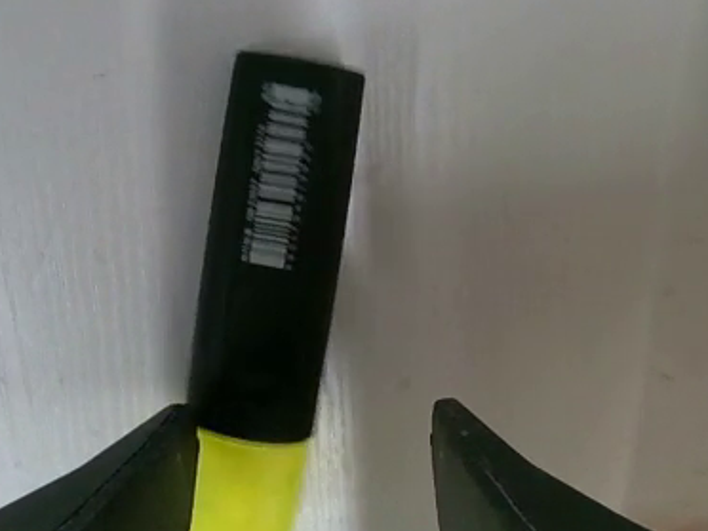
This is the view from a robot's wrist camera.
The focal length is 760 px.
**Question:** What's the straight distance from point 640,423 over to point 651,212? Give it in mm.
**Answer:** about 55 mm

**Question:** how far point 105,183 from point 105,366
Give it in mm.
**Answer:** about 38 mm

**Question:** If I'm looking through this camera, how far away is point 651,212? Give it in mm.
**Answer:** about 172 mm

